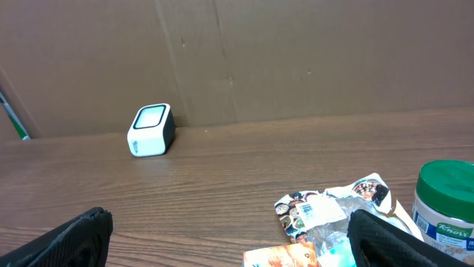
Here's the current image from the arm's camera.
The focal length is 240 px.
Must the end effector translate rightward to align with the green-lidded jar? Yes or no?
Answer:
yes
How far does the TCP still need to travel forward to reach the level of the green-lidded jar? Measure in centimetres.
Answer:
approximately 10.1 cm
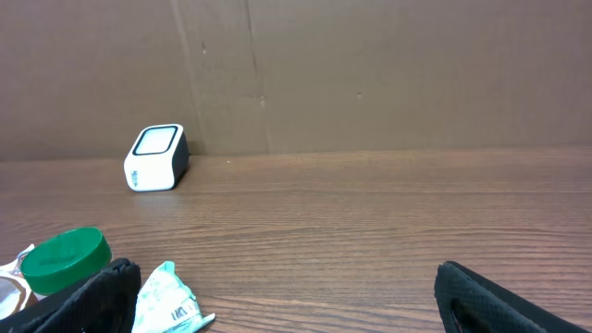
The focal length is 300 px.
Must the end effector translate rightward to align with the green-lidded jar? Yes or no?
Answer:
no
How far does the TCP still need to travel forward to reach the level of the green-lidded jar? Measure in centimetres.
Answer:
approximately 14.2 cm
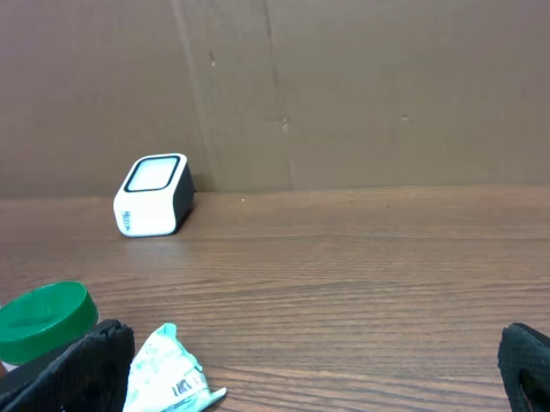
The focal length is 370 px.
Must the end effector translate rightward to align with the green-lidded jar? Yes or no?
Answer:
no
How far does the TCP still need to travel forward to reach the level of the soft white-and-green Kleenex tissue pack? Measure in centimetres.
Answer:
approximately 12.4 cm
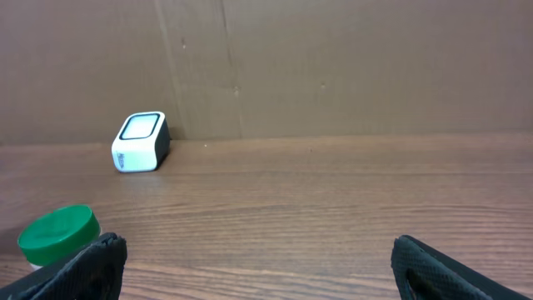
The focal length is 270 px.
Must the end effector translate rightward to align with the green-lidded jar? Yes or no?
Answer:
no
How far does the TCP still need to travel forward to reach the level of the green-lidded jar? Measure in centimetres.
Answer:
approximately 14.3 cm
